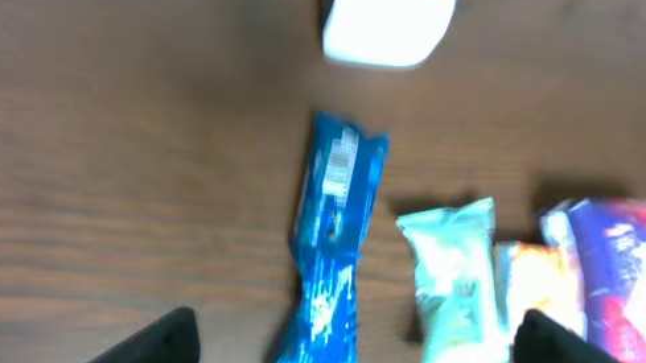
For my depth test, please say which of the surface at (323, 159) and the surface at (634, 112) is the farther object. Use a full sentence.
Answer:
As for the surface at (323, 159) and the surface at (634, 112), the farther away is the surface at (634, 112).
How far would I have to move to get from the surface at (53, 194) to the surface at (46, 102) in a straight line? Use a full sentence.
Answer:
The distance separating the surface at (53, 194) and the surface at (46, 102) is roughly 5.6 centimetres.
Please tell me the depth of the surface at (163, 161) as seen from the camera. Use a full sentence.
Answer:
Measured from the camera, the surface at (163, 161) is 27.8 centimetres away.
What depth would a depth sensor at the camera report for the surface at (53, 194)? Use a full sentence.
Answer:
The distance between the lens and the surface at (53, 194) is 25.8 centimetres.
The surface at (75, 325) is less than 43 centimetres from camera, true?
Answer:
Yes.
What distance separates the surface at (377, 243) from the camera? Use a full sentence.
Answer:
From the lens, the surface at (377, 243) is about 30.8 centimetres away.
